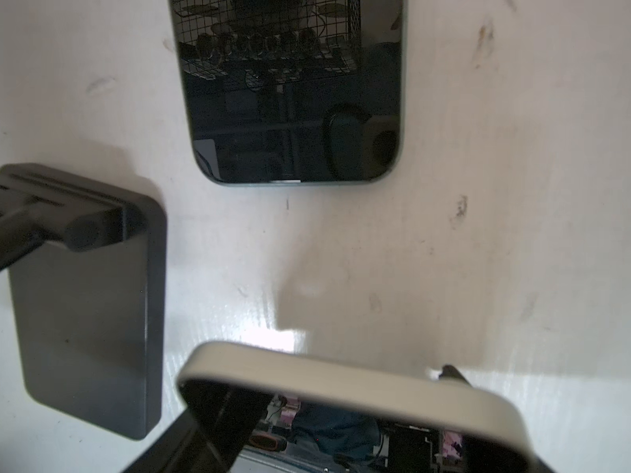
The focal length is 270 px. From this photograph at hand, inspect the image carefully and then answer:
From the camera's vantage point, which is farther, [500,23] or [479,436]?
[500,23]

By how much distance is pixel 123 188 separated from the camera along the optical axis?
0.363ft

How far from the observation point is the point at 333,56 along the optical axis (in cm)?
7.8

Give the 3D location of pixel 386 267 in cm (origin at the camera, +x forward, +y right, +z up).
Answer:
(9.6, 2.7, -1.0)

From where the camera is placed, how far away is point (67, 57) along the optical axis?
10.1cm

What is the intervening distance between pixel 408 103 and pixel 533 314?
0.081 metres

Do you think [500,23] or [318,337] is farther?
[318,337]

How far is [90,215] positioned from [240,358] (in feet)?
0.250

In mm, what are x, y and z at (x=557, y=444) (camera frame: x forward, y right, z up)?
(99, 96, -77)

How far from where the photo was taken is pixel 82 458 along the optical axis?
0.163 meters

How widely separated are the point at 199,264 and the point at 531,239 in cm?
12.2

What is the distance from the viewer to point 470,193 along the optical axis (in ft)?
0.273

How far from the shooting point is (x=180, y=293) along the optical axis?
11.8 centimetres

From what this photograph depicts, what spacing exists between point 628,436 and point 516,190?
0.100m

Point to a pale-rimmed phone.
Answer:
(346, 368)

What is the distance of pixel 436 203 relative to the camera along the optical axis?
8.7cm

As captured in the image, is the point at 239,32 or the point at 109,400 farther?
the point at 109,400

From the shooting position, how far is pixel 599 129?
0.071 m
